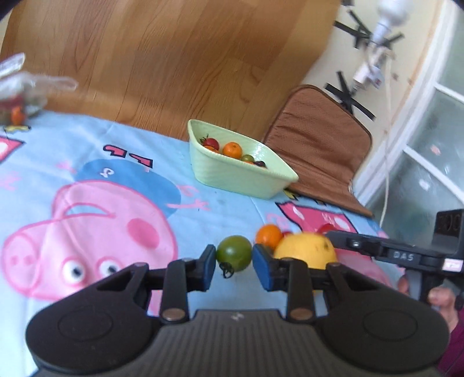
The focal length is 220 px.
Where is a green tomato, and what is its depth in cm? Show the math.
Pixel: (233, 253)
Opposite edges: (227, 237), (241, 271)
Apparent size = √((241 - 227)² + (271 - 237)²) = 37 px
Real size ≈ 2.6 cm
Distance = focal length · real size / apparent size = 220 · 2.6 / 37 = 15.5 cm
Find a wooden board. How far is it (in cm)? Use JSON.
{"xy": [162, 58], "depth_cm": 34.2}
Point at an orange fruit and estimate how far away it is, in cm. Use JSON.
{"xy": [269, 234], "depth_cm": 22.5}
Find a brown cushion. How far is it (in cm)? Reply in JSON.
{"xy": [319, 154], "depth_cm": 56.9}
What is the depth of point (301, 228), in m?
0.316
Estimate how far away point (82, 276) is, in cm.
11.9
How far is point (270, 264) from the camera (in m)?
0.111
